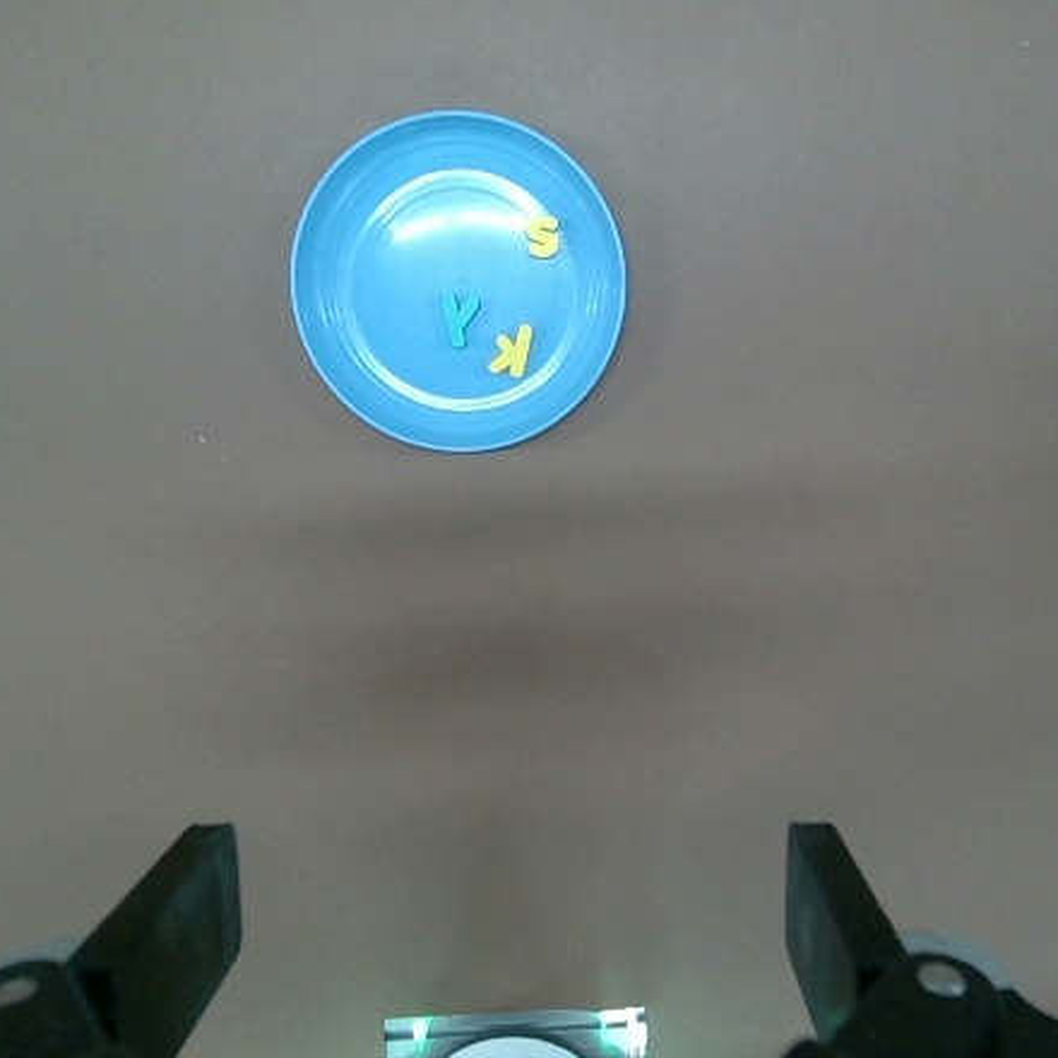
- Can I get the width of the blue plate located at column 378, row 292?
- 0.200m.
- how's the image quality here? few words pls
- Slightly soft and grainy
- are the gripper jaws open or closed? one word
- Open
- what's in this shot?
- A blue plate holding three small letter shapes, two yellow and one teal, sits on a plain brownish-grey surface, with dark gripper jaws at the bottom edge.
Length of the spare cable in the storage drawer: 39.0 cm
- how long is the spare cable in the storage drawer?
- The spare cable is 39.0 cm long.
